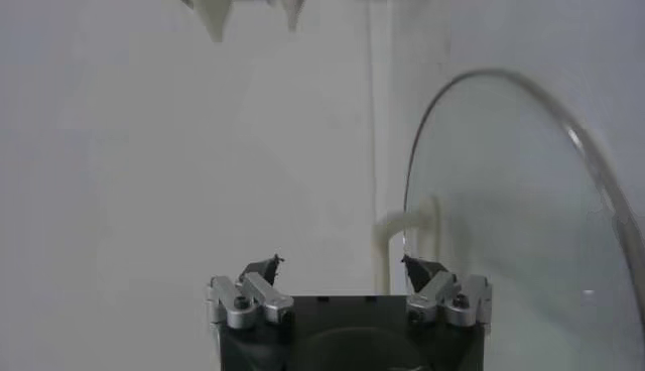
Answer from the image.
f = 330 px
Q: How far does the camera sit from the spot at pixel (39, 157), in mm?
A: 529
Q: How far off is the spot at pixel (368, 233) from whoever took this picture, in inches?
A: 24.0
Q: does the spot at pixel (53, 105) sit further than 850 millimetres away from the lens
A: No.
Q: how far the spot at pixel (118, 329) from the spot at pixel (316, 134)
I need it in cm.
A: 47.4
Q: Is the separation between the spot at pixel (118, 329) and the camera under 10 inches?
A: No.
